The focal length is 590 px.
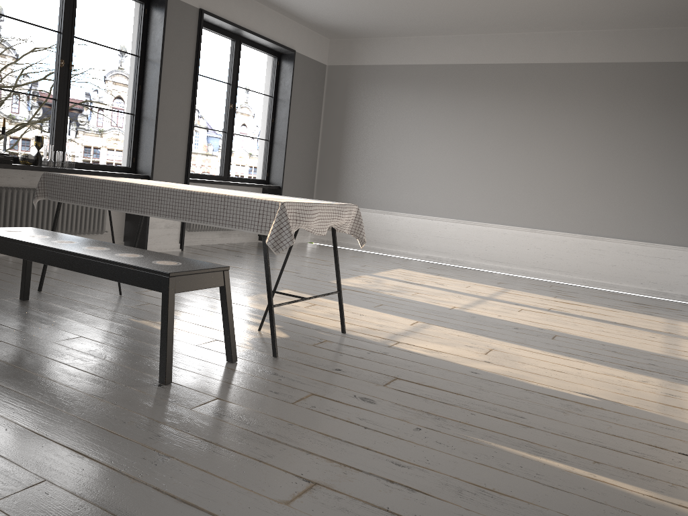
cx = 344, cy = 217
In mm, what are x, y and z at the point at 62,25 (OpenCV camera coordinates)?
(-2480, -1695, 5243)

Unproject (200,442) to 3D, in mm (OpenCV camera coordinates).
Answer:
(-476, 746, 1971)

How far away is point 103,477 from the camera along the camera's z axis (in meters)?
1.70

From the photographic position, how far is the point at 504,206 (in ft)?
24.6

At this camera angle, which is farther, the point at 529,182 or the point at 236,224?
the point at 529,182

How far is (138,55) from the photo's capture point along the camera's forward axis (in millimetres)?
6019

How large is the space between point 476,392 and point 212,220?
5.16 ft

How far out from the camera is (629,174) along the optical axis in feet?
22.3

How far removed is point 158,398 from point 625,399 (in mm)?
2170

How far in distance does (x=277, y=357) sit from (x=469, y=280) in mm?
3904

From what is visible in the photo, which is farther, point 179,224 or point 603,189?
point 603,189

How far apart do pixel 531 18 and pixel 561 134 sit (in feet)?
4.64

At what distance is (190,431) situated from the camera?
6.73 feet

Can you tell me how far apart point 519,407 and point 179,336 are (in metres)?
1.76

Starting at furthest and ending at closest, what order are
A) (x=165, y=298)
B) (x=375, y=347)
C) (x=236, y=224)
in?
(x=375, y=347) > (x=236, y=224) > (x=165, y=298)

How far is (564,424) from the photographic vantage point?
2467mm

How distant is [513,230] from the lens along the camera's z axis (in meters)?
7.43

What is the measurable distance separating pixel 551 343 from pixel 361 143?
5.08 m

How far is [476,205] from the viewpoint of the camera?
25.2ft

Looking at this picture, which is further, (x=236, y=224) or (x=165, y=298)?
(x=236, y=224)

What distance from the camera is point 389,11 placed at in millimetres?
7042

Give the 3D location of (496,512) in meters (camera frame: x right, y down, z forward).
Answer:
(0.44, 0.85, 1.72)

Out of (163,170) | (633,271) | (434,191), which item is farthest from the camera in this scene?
(434,191)
